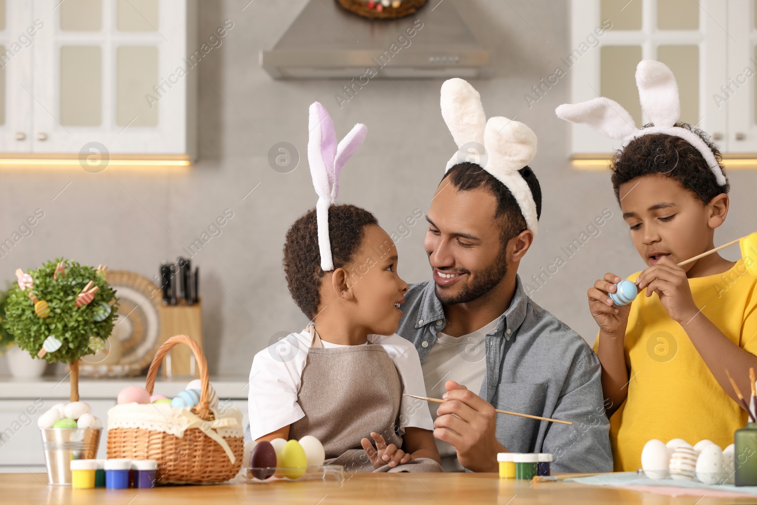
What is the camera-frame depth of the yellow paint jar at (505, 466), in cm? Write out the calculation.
Edge pixels: (505, 452), (508, 477)
Actual size across the line of sight ≈ 3.6 cm
Size in pixels = √((508 − 505)² + (477 − 452)²) = 25 px
Focal length ≈ 2100 px
Depth = focal length × actual size / size in pixels = 2100 × 3.6 / 25 = 302.4 cm
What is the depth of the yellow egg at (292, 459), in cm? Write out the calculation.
Edge pixels: (292, 439), (292, 478)
Actual size across the line of sight ≈ 5.5 cm
Size in pixels = 478 − 439 = 39 px
Depth = focal length × actual size / size in pixels = 2100 × 5.5 / 39 = 296.2 cm
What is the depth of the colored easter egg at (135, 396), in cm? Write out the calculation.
Edge pixels: (117, 396), (150, 395)
Actual size across the line of sight ≈ 4.5 cm
Size in pixels = √((150 − 117)² + (396 − 395)²) = 33 px
Depth = focal length × actual size / size in pixels = 2100 × 4.5 / 33 = 286.4 cm
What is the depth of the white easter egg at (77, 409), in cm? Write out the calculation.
Edge pixels: (63, 412), (91, 408)
Actual size across the line of sight ≈ 3.8 cm
Size in pixels = √((91 − 63)² + (412 − 408)²) = 28 px
Depth = focal length × actual size / size in pixels = 2100 × 3.8 / 28 = 285.0 cm
